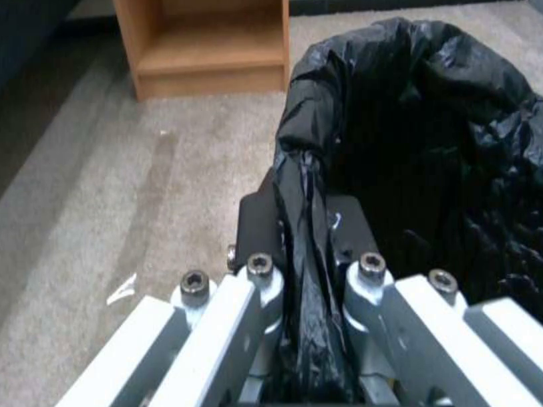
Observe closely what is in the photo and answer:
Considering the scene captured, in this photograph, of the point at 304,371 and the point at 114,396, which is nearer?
the point at 114,396

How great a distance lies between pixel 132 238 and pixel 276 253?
0.548 m

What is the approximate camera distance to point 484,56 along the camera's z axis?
174 millimetres

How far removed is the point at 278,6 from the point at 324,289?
1033 millimetres

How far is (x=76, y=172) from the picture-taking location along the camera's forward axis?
0.700 meters

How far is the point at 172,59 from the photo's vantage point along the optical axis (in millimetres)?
839

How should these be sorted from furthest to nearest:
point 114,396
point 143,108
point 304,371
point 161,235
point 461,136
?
1. point 143,108
2. point 161,235
3. point 461,136
4. point 304,371
5. point 114,396

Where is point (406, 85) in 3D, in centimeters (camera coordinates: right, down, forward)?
(7.2, -4.7, 17.4)

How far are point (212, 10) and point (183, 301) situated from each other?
105.8 centimetres

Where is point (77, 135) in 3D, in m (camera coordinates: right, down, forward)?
(-0.474, -0.125, 0.780)

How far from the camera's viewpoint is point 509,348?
0.074 m

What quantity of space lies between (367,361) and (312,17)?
1.147m

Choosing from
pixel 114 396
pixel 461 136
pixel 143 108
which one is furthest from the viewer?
pixel 143 108

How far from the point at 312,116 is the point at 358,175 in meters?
0.071

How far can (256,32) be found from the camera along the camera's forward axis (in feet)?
2.978

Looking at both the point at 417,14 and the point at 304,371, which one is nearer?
the point at 304,371

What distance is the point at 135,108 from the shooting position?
2.747ft

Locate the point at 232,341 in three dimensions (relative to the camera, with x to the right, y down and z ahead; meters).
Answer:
(-0.009, 0.023, 0.075)

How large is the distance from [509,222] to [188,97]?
78.2cm

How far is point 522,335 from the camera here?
74mm

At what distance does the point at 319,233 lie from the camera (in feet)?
0.344

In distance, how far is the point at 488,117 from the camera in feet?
0.592

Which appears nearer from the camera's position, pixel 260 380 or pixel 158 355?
pixel 158 355
